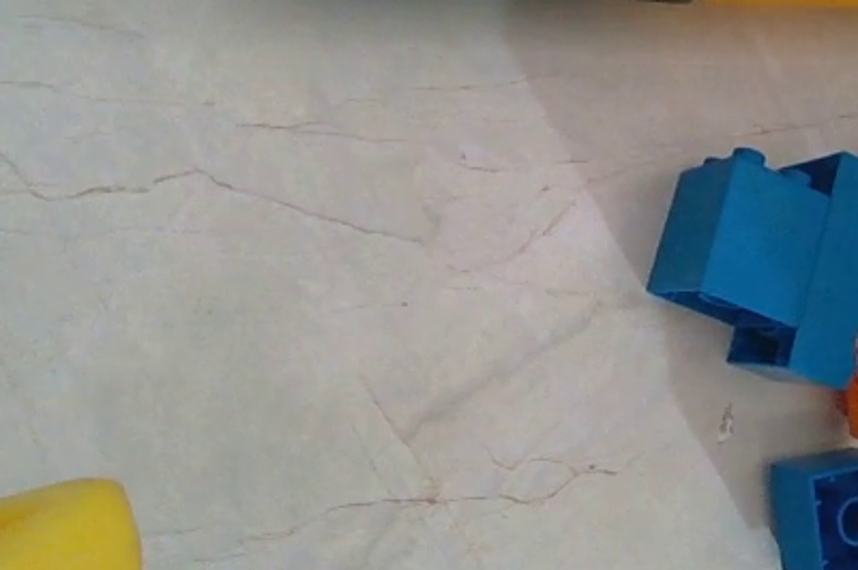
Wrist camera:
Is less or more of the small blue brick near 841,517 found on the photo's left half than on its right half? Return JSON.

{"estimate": "less"}

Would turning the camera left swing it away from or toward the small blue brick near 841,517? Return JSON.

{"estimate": "away from"}

